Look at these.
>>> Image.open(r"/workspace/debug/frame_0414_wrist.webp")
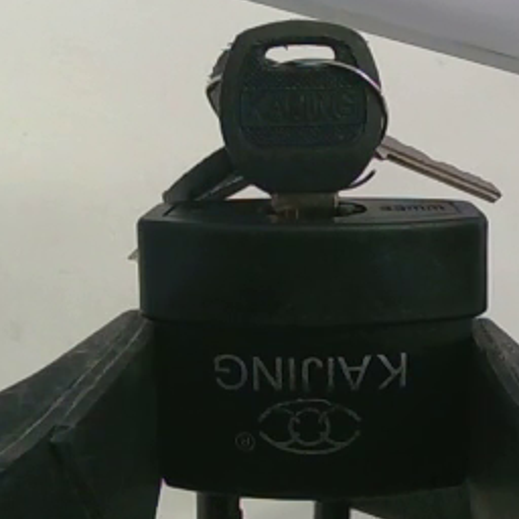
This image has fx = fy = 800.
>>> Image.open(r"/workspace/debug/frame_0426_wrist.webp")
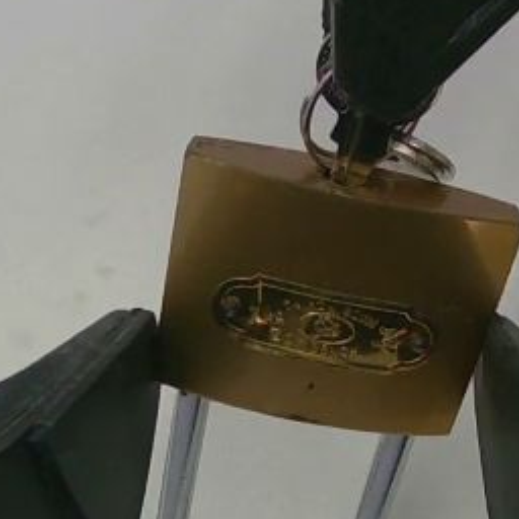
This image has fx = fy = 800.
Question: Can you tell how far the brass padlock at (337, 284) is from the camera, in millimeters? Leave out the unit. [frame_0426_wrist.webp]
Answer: 129

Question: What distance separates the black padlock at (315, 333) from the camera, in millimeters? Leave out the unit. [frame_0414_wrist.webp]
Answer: 123

